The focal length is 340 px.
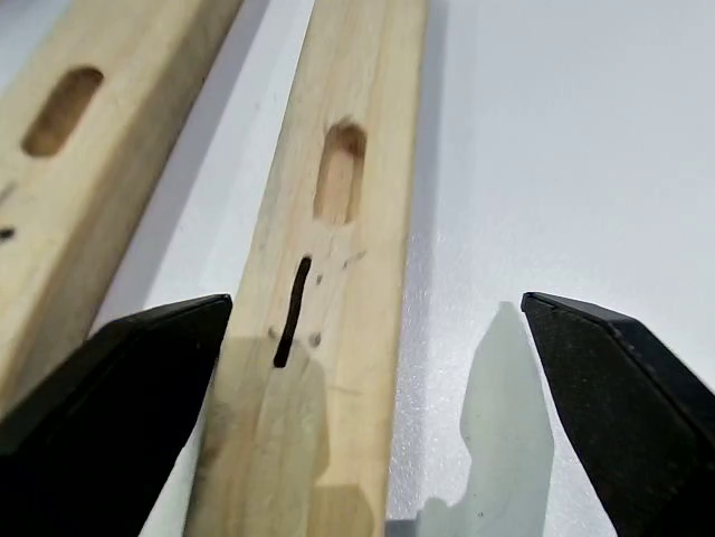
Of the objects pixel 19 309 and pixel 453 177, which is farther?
pixel 453 177

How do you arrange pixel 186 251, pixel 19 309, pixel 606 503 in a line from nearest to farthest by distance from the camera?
1. pixel 606 503
2. pixel 19 309
3. pixel 186 251

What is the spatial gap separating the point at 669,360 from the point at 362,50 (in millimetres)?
111

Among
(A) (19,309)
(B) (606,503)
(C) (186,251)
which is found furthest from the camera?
(C) (186,251)

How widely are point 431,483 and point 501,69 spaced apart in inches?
6.29

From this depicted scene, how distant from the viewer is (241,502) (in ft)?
0.23

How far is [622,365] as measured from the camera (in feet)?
0.20

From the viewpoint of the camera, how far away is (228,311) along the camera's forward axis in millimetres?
87

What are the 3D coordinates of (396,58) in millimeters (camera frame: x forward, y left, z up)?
(107, -9, 71)

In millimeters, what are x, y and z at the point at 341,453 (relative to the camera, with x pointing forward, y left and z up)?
(71, 6, -35)

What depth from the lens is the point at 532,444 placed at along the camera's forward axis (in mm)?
101

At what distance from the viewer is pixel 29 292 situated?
8.7 cm

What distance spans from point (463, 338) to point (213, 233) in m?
0.10

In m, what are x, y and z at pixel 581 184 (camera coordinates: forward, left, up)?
(0.127, -0.079, 0.038)

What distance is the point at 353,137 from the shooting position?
4.03 inches

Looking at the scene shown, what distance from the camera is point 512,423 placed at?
4.05 inches

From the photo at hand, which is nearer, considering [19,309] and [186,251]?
[19,309]

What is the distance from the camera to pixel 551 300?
85mm

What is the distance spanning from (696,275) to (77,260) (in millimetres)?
199

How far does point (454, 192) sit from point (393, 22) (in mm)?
60

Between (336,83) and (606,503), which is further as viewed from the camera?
(336,83)

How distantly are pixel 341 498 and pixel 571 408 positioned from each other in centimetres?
5.4

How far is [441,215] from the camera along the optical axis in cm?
12.5
